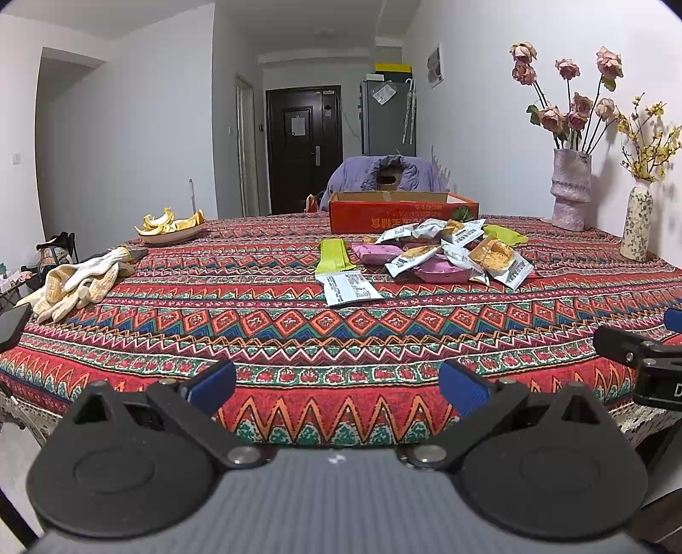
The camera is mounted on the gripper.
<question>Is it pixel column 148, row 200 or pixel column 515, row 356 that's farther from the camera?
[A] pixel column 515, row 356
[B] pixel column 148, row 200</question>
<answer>B</answer>
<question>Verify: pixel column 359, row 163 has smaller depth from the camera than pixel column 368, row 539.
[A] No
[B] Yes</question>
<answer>A</answer>
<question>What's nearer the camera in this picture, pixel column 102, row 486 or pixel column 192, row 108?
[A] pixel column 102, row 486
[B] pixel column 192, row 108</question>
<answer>A</answer>
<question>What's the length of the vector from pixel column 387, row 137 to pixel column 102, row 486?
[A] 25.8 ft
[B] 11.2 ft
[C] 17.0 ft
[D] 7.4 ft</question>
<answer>B</answer>
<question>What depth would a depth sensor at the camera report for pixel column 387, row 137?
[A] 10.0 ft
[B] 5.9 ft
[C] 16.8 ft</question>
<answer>A</answer>
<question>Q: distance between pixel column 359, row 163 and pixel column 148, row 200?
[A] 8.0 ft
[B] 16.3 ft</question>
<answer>A</answer>
